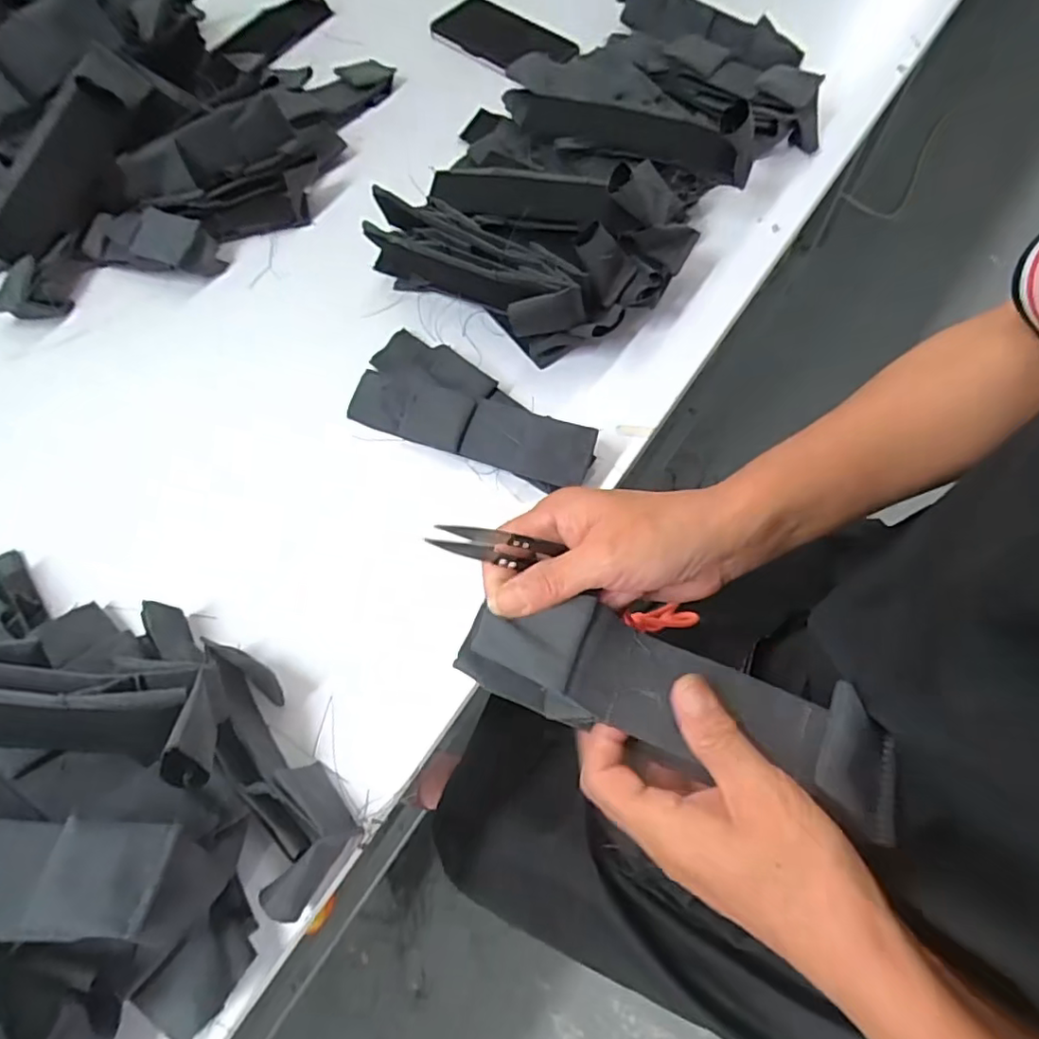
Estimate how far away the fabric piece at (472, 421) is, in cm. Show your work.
Opposite edges: (364, 371), (595, 458)
Actual span ≈ 18.5 cm
Apparent span = √((595 − 364)² + (458 − 371)²) = 247 px
Focal length ≈ 610 px
Distance = focal length × actual span / apparent span = 610 × 18.5 / 247 = 45.7 cm
